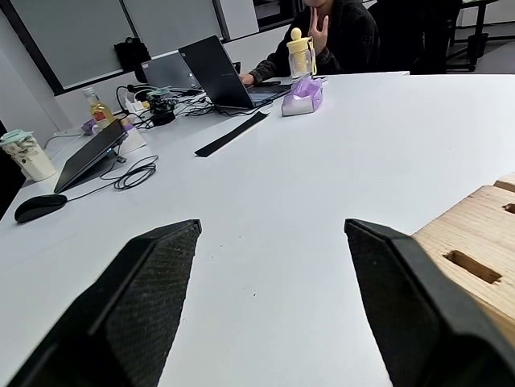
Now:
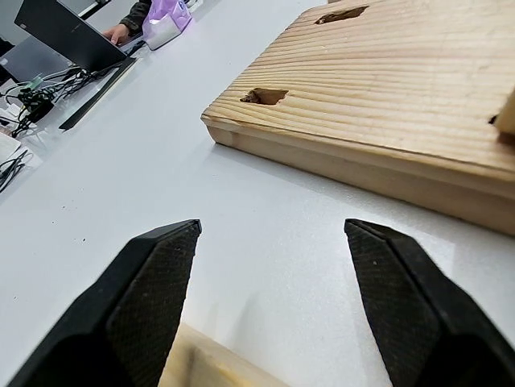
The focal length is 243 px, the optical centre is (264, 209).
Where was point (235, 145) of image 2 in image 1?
hidden
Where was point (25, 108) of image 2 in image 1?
[149, 109]
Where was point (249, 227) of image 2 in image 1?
hidden
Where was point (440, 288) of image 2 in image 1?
on the gripper
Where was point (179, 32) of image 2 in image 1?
[312, 111]
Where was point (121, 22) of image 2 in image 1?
[250, 73]
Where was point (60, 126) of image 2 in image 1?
[196, 151]
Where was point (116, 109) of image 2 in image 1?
[252, 161]
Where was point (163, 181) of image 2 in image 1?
[323, 269]
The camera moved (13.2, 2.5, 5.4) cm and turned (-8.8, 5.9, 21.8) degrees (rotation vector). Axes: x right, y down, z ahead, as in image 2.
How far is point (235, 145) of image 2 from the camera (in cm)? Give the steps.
In image 1: hidden, so can't triangulate
Depth by eye ≈ 18.3 cm
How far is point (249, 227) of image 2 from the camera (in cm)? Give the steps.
In image 1: hidden, so can't triangulate
Depth by eye ≈ 13.6 cm
